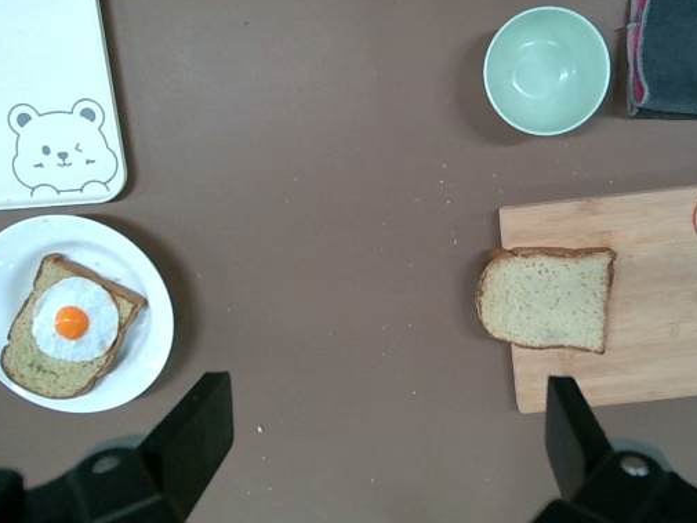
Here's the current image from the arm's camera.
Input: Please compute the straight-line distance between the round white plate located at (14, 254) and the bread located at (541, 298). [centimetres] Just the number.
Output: 57.2
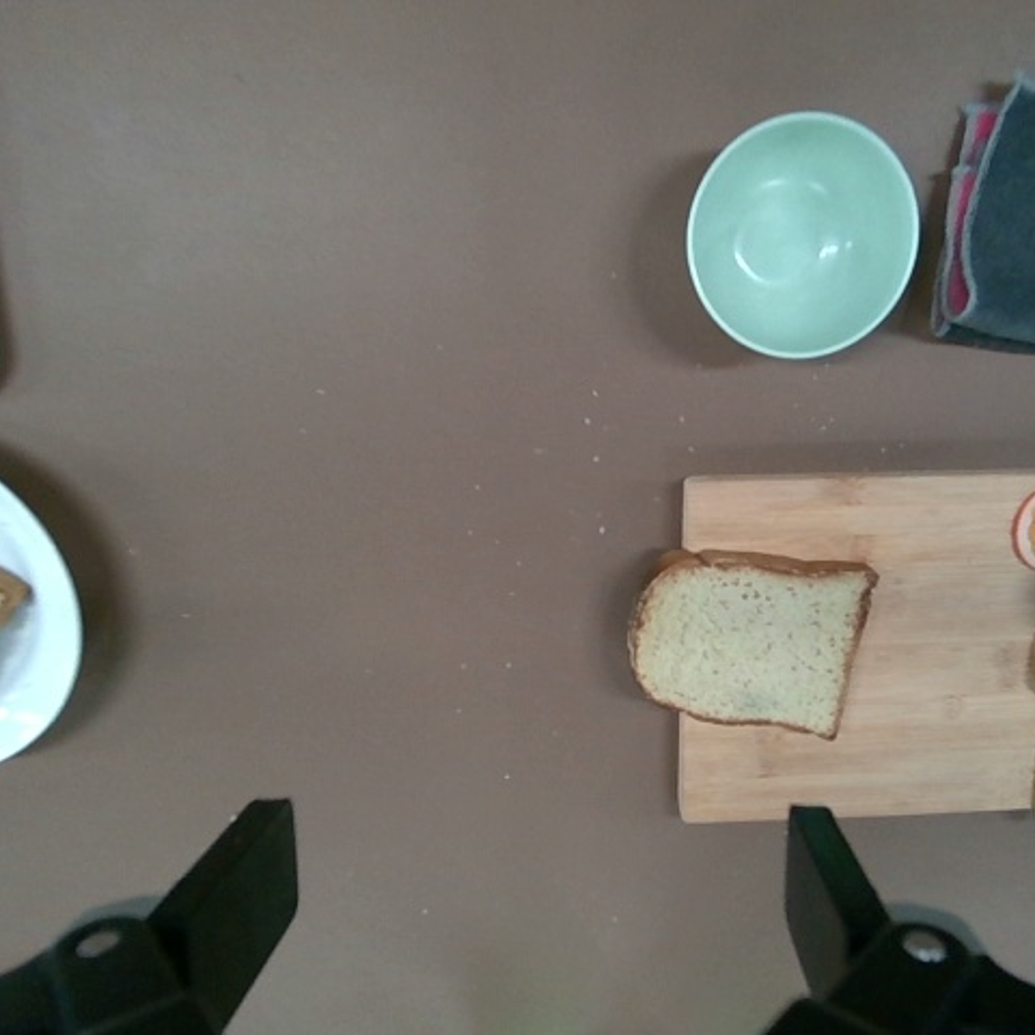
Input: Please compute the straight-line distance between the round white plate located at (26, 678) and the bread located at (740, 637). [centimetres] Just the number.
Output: 44.2
